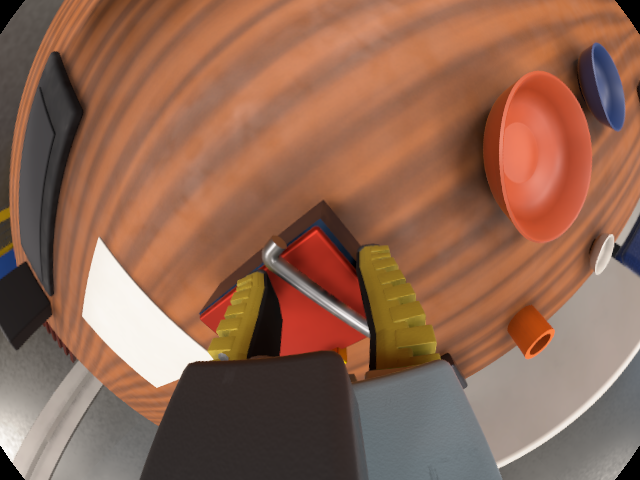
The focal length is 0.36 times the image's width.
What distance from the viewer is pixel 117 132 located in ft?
0.524

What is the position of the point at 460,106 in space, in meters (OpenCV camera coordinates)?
(0.117, -0.111, 0.143)

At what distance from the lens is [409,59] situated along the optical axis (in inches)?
5.19

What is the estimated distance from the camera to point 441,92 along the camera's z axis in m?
0.140

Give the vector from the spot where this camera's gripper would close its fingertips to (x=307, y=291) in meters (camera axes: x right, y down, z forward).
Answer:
(-0.005, 0.003, -0.013)

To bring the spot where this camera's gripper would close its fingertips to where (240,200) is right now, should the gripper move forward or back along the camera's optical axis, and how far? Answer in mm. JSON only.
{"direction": "forward", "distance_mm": 47}

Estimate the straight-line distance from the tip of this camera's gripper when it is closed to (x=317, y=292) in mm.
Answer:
13

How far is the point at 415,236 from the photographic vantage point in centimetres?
19.2

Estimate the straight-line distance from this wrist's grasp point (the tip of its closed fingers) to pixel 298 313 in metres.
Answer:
0.035

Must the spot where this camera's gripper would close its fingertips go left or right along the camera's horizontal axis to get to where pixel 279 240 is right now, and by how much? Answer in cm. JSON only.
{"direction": "left", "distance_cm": 1.9}

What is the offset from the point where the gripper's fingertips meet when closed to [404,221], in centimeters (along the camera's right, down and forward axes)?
(7.5, -4.2, 4.7)

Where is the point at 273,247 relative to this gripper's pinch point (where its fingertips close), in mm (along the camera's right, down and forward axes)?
(-22, -22, -23)

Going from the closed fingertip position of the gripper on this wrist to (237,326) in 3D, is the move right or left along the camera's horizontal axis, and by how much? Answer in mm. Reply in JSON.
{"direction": "left", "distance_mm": 34}

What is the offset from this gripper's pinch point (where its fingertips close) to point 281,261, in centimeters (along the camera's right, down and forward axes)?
(-1.9, -1.4, -1.7)

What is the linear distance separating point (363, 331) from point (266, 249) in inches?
3.16

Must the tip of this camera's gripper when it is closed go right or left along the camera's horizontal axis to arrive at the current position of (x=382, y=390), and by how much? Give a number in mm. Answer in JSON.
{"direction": "right", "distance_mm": 16}

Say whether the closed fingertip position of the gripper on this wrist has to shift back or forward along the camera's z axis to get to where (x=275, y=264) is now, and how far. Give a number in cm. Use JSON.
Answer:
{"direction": "back", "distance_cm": 1.9}

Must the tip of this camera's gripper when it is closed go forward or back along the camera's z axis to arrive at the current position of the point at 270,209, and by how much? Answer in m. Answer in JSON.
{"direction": "forward", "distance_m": 0.049}
